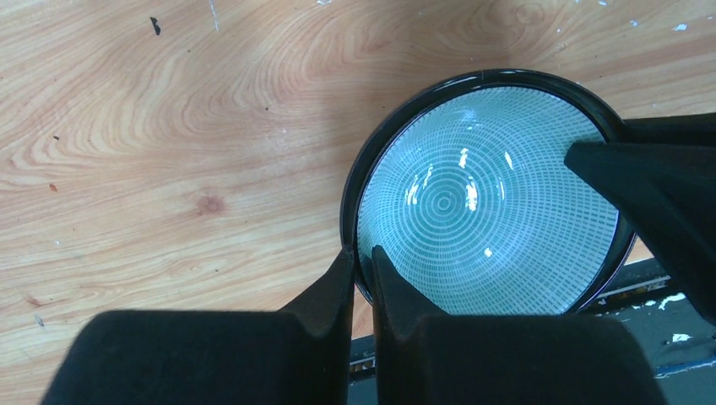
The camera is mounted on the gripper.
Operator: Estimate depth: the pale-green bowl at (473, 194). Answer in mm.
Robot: 177 mm
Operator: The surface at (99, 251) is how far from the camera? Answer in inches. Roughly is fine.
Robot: 9 in
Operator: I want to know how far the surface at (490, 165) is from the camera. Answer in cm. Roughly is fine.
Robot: 17 cm
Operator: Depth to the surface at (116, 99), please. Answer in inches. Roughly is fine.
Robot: 7 in
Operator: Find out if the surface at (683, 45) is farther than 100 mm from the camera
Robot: yes
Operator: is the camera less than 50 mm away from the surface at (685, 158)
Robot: no
